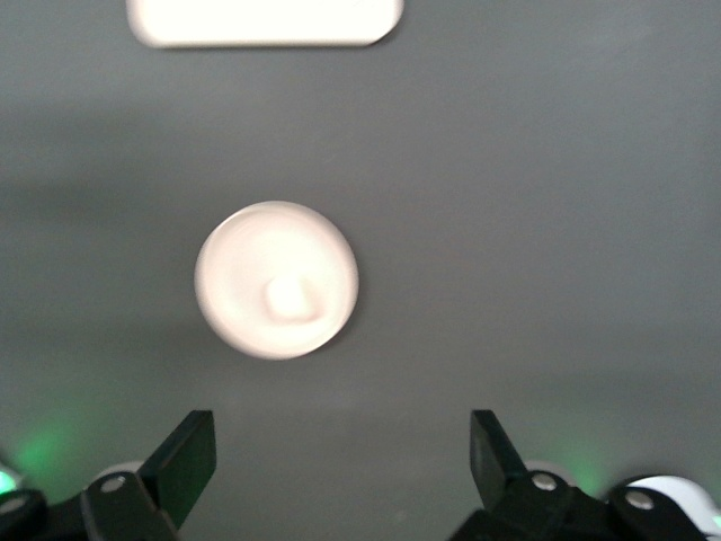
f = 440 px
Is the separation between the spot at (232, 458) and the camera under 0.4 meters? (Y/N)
N.
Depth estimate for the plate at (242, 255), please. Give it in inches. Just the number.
21.8
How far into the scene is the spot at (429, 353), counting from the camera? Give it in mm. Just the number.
581
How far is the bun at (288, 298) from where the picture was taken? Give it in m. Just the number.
0.558
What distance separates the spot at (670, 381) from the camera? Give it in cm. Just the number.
57.1
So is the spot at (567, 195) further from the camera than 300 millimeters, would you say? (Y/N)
Y.
